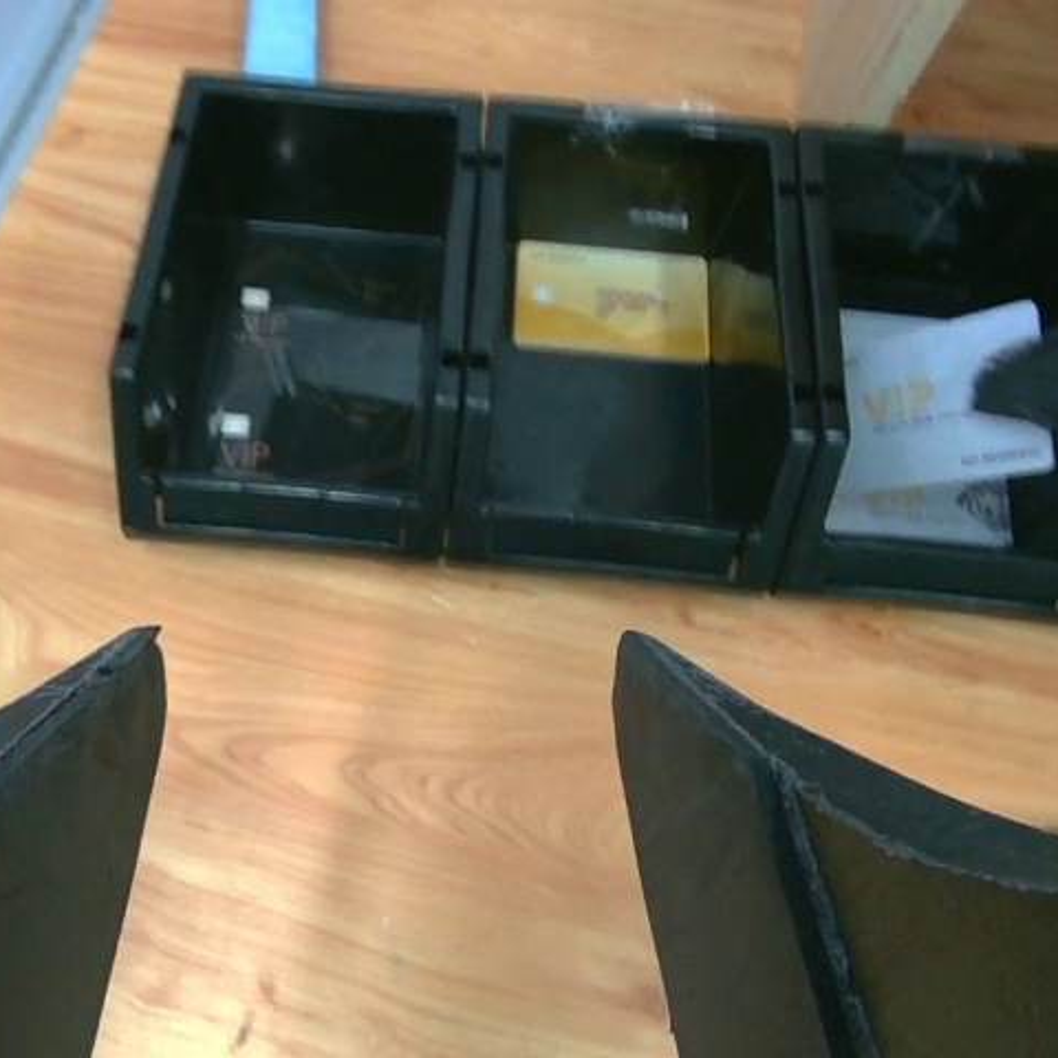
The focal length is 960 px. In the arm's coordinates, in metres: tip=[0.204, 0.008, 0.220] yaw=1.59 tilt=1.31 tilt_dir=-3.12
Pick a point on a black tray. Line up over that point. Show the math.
Black tray: pixel (448, 325)
Spot straight below the gripper: (386, 828)
Gap right in the image ~ 0.020 m
Gap up in the image ~ 0.158 m
Image right, in the arm's axes = (cos(yaw), sin(yaw)) = (cos(1.59), sin(1.59)) = (-0.019, 1.000)
Image up, in the arm's axes = (-sin(yaw), cos(yaw)) = (-1.000, -0.019)
Move = gap right * image right + gap up * image up = 0.020 * (-0.019, 1.000) + 0.158 * (-1.000, -0.019) = (-0.158, 0.017) m
New position = tip + move = (0.204, 0.008) + (-0.158, 0.017) = (0.046, 0.025) m
Distance to move = sqrt((-0.158)**2 + 0.017**2) = 0.159 m
Lined up before moving (within 0.02 m)? 0.159 >= 0.02, so no
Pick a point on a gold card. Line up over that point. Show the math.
Gold card: pixel (611, 300)
Spot straight below the gripper: (386, 828)
Gap right in the image ~ 0.097 m
Gap up in the image ~ 0.225 m
Image right, in the arm's axes = (cos(yaw), sin(yaw)) = (cos(1.59), sin(1.59)) = (-0.019, 1.000)
Image up, in the arm's axes = (-sin(yaw), cos(yaw)) = (-1.000, -0.019)
Move = gap right * image right + gap up * image up = 0.097 * (-0.019, 1.000) + 0.225 * (-1.000, -0.019) = (-0.227, 0.093) m
New position = tip + move = (0.204, 0.008) + (-0.227, 0.093) = (-0.023, 0.101) m
Distance to move = sqrt((-0.227)**2 + 0.093**2) = 0.245 m
Lined up before moving (within 0.02 m)? 0.245 >= 0.02, so no
